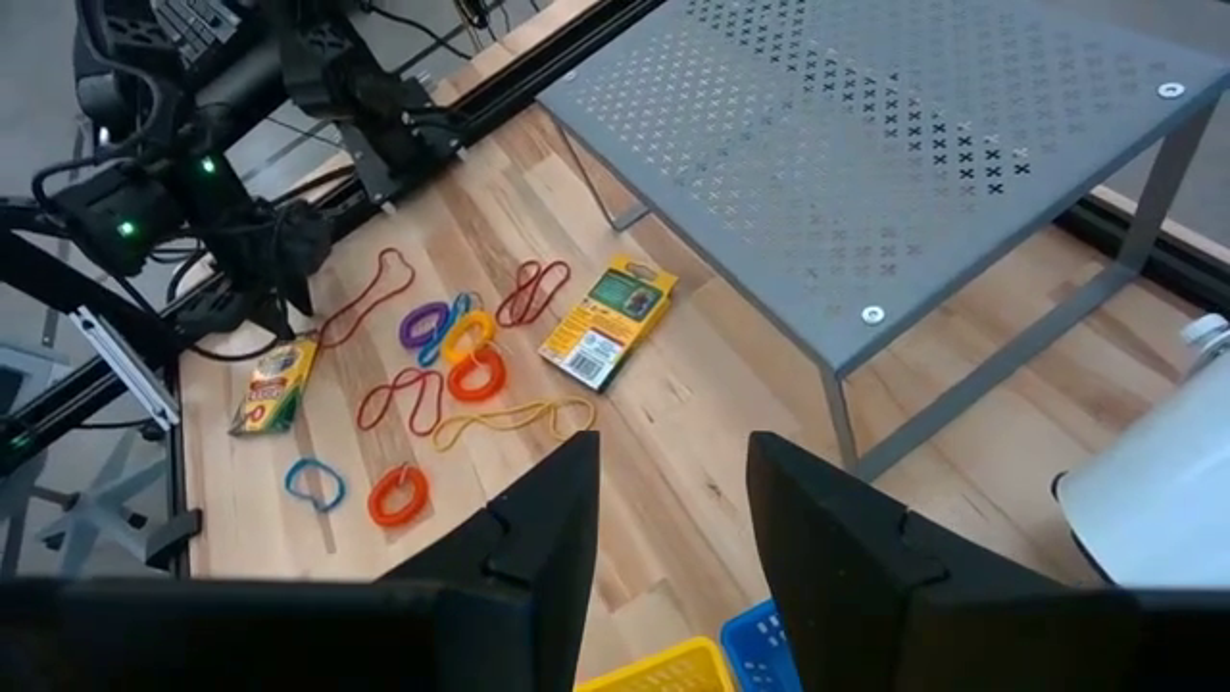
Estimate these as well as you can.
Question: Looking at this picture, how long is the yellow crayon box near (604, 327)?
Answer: About 11.5 centimeters.

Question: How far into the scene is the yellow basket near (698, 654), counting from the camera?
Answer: Approximately 32.4 centimeters.

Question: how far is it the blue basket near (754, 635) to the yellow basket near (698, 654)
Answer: Roughly 3.2 centimeters in a straight line.

